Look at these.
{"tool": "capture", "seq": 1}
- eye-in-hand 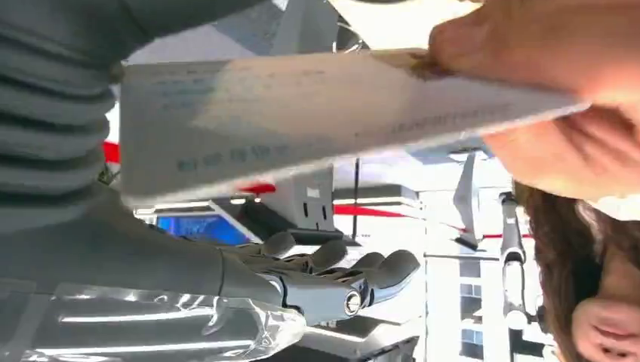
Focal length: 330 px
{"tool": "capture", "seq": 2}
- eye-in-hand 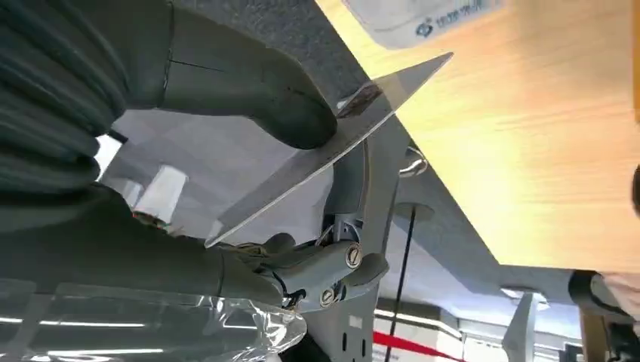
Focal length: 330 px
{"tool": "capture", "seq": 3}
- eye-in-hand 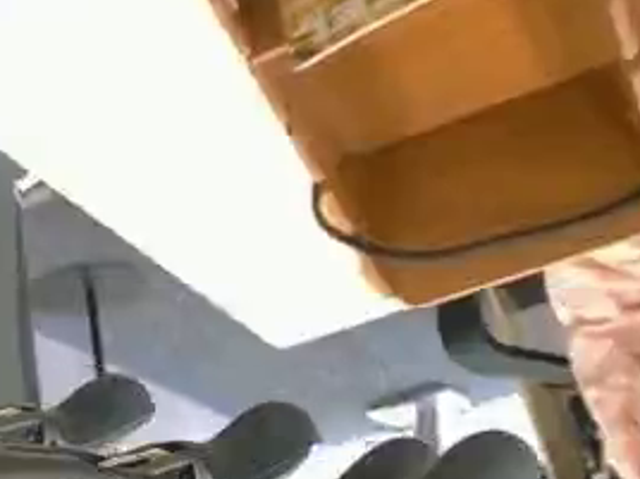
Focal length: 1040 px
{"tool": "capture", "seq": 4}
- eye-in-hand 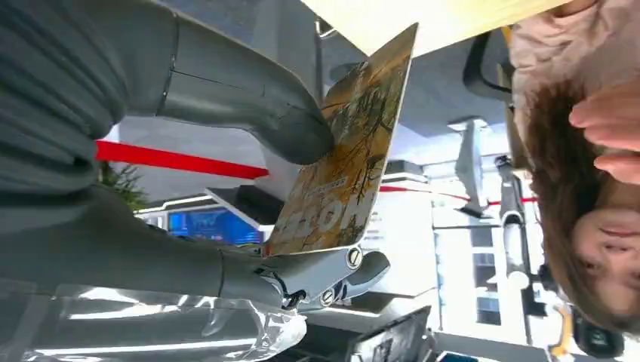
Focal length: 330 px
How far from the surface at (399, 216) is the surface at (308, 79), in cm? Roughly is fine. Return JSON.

{"result_cm": 366}

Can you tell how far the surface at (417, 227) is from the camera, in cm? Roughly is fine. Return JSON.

{"result_cm": 459}

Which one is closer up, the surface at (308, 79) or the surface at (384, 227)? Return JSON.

{"result": "surface at (308, 79)"}

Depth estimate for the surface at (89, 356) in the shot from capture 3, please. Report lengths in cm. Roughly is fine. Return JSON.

{"result_cm": 280}

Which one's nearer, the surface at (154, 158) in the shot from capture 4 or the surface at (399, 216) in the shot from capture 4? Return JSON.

{"result": "surface at (154, 158) in the shot from capture 4"}

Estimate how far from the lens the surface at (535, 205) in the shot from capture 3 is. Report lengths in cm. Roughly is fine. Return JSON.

{"result_cm": 34}

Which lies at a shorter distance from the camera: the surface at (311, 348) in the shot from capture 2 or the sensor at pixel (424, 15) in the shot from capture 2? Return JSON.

{"result": "sensor at pixel (424, 15) in the shot from capture 2"}

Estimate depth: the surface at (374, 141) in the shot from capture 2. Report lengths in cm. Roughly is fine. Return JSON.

{"result_cm": 120}

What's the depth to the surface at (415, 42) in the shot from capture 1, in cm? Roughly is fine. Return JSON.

{"result_cm": 44}

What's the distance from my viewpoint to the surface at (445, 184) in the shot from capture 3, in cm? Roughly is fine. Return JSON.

{"result_cm": 36}

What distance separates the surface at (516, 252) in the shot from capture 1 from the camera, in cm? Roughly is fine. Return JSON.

{"result_cm": 151}

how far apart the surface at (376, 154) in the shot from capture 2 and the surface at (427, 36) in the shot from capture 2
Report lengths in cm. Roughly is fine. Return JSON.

{"result_cm": 104}

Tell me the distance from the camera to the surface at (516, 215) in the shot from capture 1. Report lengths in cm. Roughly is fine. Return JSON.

{"result_cm": 160}

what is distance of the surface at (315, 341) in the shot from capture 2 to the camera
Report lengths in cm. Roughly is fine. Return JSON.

{"result_cm": 92}

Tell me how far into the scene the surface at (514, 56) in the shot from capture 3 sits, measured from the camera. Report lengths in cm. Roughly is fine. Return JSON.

{"result_cm": 35}

